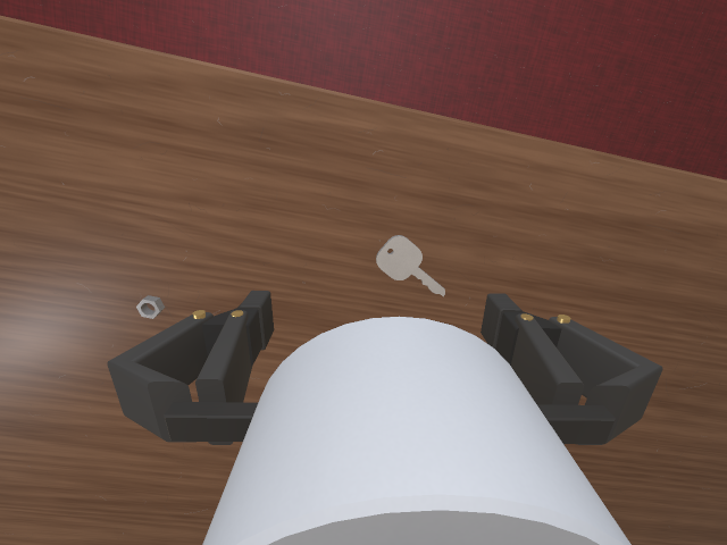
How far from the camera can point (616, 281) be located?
231 mm

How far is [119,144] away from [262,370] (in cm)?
16.9

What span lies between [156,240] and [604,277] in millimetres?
303

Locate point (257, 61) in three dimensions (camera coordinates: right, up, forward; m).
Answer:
(-0.245, 0.485, 0.751)

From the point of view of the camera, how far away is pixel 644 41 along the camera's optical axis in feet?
2.541

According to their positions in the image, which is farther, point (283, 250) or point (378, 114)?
point (283, 250)

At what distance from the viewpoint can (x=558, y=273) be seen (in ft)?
0.744

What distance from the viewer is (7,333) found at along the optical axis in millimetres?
222

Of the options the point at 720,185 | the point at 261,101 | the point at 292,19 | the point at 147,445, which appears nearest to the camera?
the point at 261,101

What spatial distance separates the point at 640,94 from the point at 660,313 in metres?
0.877

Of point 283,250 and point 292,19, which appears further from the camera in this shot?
point 292,19

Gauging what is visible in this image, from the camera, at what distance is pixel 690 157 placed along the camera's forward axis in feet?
2.846

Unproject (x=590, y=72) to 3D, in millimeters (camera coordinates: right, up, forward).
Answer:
(549, 486, 790)

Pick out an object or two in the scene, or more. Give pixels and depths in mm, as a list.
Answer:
- key (404,262): 215 mm
- nut (147,311): 218 mm

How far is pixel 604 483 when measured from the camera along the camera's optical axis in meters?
0.296

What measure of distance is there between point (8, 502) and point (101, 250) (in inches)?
9.84

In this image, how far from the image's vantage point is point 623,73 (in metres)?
0.794

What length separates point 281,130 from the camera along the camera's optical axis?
0.189m
